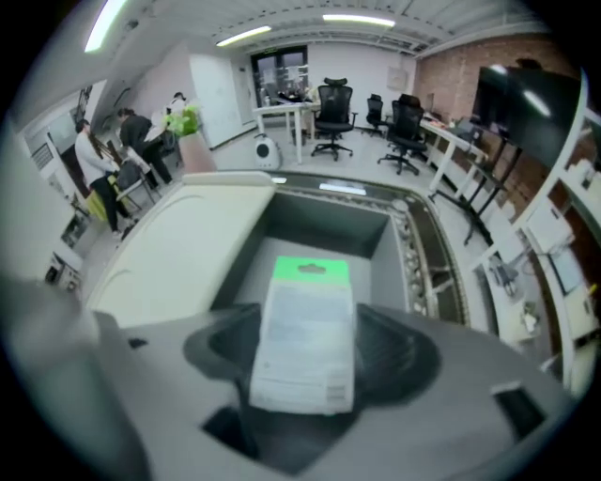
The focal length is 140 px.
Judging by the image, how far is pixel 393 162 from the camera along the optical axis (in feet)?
6.67

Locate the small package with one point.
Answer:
[305, 333]

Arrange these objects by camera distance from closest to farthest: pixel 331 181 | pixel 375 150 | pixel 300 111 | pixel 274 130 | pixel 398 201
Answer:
pixel 398 201
pixel 331 181
pixel 300 111
pixel 375 150
pixel 274 130

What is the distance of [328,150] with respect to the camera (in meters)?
2.32

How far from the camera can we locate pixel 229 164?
2.17 metres

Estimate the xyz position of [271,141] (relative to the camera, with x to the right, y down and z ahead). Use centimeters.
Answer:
(-39.5, -116.2, 151.6)

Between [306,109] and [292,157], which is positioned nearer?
[306,109]

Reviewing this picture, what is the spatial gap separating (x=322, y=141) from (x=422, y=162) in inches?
84.83

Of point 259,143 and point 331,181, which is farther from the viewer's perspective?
point 259,143

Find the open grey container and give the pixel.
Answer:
[324,221]

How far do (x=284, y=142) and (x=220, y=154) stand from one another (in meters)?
1.48

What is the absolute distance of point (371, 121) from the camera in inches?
123.48

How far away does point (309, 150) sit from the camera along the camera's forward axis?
2.34 metres

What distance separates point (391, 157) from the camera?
1943mm

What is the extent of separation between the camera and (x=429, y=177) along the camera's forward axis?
5.784 feet

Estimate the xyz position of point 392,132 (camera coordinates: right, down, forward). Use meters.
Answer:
(1.292, -1.512, 1.587)

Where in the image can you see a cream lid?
(189, 245)

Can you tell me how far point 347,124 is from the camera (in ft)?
5.70

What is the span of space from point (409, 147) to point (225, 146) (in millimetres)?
4092

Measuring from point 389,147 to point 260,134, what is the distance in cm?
290.1
